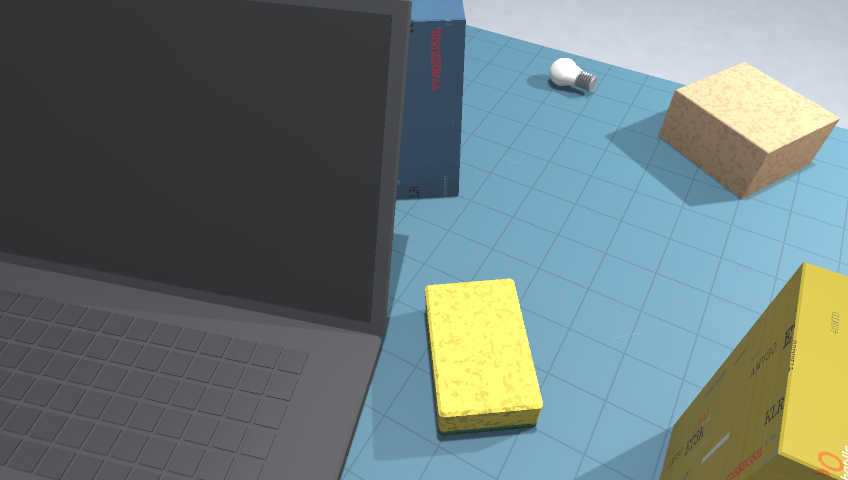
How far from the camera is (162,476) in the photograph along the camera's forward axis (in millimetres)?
333

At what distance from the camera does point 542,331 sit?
0.407m

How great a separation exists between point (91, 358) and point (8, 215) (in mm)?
137

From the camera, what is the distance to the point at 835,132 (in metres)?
0.545

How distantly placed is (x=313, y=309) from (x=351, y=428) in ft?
0.288

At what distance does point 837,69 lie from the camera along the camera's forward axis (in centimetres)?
169.9

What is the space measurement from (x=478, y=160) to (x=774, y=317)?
32.1 centimetres

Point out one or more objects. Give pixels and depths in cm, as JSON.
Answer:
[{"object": "sponge", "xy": [480, 358], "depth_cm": 35.8}]

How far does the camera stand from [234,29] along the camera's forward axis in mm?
341

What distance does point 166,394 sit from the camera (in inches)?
14.40

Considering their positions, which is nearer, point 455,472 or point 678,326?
point 455,472

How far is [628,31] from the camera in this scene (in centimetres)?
186.1

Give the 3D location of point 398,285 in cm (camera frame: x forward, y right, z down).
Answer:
(43.5, -2.0, 3.5)

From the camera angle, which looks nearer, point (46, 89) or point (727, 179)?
point (46, 89)

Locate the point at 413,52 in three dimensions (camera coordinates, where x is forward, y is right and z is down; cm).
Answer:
(38.8, -0.7, -12.9)

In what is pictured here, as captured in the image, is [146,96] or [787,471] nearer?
[787,471]

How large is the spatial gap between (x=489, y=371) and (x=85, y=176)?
310 mm

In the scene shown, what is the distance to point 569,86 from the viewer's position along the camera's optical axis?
0.601 metres
